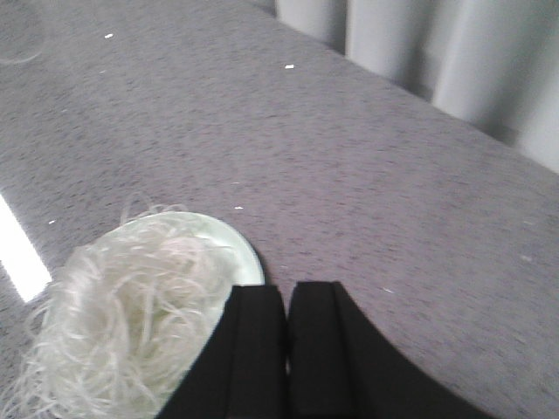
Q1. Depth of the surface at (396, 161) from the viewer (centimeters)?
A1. 43.8 centimeters

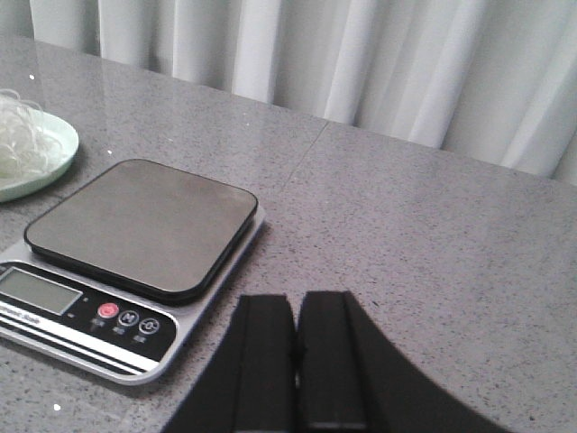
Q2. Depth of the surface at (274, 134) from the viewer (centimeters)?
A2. 60.4 centimeters

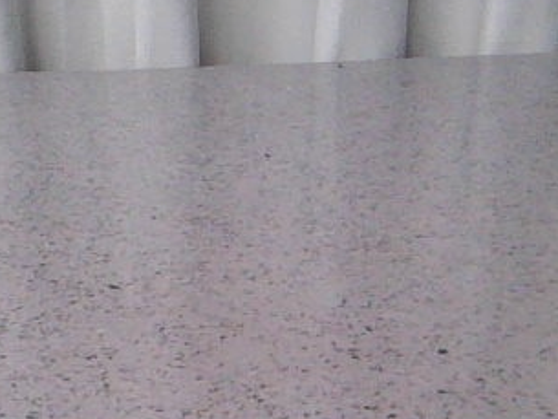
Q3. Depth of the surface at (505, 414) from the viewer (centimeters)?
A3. 28.0 centimeters

